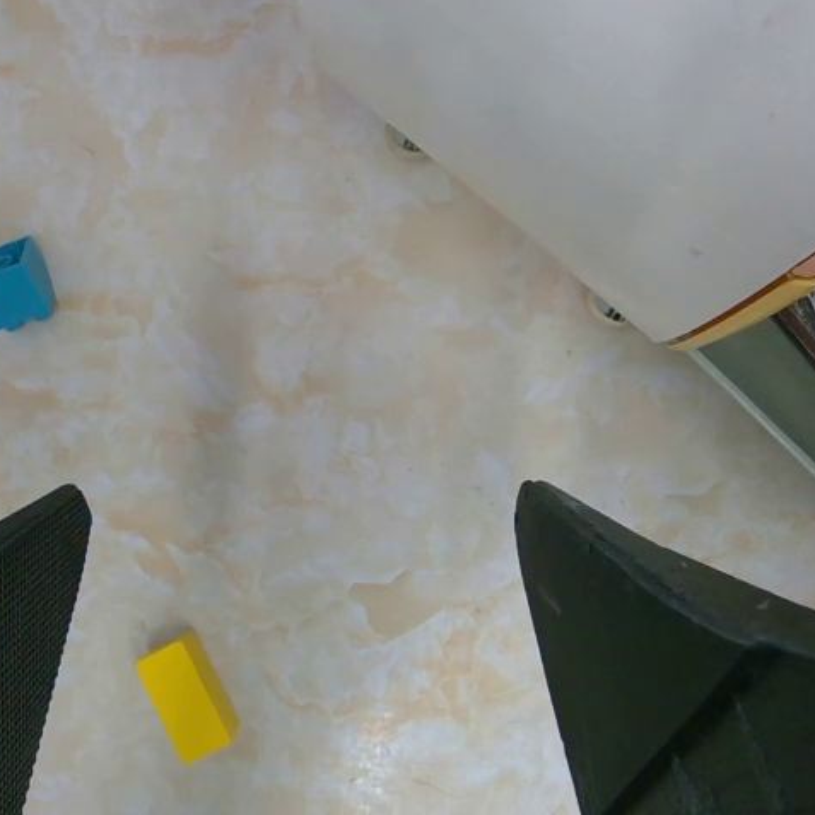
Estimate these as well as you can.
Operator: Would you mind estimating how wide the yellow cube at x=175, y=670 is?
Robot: 2.9 centimeters
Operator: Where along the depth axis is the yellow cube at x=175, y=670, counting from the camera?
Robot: 32.7 centimeters
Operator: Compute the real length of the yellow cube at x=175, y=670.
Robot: 5.0 centimeters
